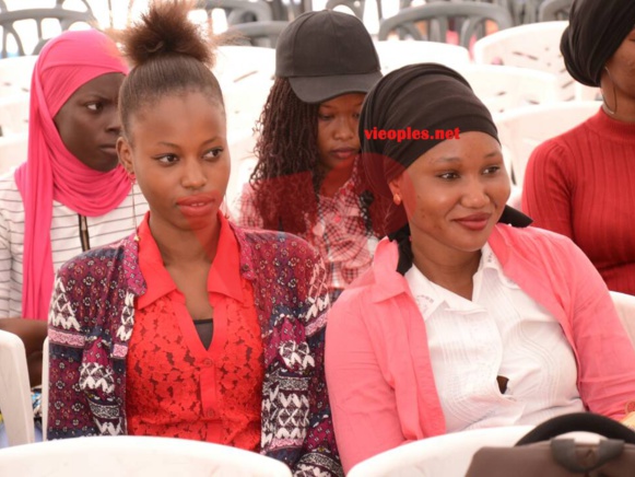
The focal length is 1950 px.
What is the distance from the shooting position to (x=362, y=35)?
507cm

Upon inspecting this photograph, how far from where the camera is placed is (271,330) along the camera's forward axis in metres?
3.61

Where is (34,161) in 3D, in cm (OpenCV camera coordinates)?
(-74, -20, 508)

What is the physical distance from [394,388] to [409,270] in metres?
0.29

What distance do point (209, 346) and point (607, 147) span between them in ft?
4.80

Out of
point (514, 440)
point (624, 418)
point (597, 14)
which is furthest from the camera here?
point (597, 14)

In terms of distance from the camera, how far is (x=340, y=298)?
356cm

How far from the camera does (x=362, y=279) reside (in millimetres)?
3604

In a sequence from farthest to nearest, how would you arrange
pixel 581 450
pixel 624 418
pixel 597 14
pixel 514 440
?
pixel 597 14
pixel 624 418
pixel 514 440
pixel 581 450

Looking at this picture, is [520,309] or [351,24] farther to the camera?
[351,24]

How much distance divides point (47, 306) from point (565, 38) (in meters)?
1.46

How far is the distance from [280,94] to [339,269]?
605 mm

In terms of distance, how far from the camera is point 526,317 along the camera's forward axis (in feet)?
11.3

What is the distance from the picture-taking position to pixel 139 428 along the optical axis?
3.60 metres

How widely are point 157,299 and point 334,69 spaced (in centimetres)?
142

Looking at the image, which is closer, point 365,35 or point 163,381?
point 163,381

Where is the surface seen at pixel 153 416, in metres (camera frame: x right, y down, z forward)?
(-0.30, 0.33, 3.59)

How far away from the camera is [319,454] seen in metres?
3.59

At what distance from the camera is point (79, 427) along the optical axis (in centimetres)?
360

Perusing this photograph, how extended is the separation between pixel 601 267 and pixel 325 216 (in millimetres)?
698

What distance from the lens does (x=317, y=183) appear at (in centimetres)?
493

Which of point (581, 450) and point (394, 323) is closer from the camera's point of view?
point (581, 450)

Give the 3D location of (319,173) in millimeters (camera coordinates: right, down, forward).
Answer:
(6, -165, 4956)
